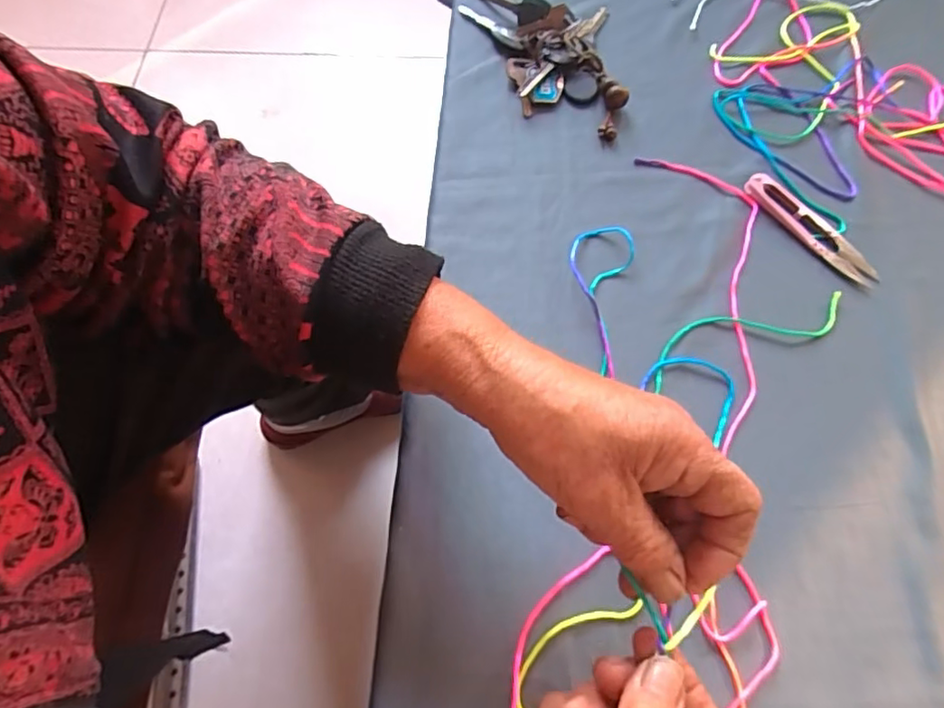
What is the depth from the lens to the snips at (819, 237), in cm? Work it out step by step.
Opposite edges: (750, 176), (873, 284)
True size parallel to the image plane ≈ 11.1 cm
Size in the image = √((873 − 750)² + (284 − 176)²) = 164 px
Focal length ≈ 590 px
Depth = focal length × true size ÷ size in the image = 590 × 11.1 ÷ 164 = 39.9 cm
